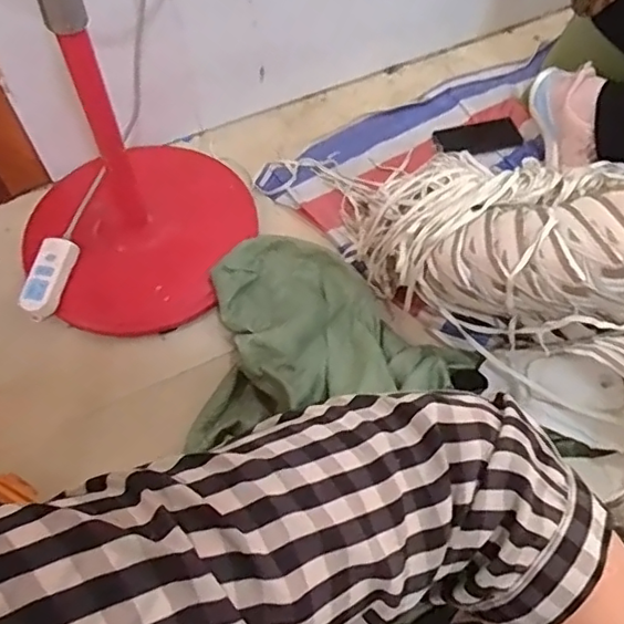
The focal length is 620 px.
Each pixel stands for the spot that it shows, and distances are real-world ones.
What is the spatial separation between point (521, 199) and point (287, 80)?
2.170ft

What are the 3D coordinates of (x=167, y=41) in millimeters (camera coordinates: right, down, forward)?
(-261, -490, 1141)

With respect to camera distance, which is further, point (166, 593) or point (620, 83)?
point (620, 83)

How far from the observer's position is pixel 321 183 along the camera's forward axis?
123.1 cm

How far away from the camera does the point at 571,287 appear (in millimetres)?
792

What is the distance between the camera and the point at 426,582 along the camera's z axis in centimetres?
25.6

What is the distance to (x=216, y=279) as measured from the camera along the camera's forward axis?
106.4 centimetres

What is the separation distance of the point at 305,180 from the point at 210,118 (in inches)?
10.79

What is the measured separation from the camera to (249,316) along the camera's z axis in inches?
41.31

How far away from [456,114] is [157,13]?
63.4 cm

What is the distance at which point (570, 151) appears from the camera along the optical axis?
3.731ft

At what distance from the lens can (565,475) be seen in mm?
292

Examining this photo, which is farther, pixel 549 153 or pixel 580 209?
pixel 549 153

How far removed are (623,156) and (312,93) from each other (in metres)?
0.670

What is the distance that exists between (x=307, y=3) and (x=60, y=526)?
1.257 m

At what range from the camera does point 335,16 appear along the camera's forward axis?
129.6 centimetres

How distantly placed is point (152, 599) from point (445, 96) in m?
1.350

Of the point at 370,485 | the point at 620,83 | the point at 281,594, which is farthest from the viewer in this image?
the point at 620,83

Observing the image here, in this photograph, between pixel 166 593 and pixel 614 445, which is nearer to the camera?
pixel 166 593

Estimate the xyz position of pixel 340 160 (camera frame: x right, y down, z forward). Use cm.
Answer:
(5.8, -30.9, 128.5)

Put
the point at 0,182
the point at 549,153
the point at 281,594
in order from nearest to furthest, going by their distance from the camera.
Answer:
1. the point at 281,594
2. the point at 549,153
3. the point at 0,182

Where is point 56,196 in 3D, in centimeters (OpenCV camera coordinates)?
(-50.6, -22.9, 124.6)

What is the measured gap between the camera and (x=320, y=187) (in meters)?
1.230
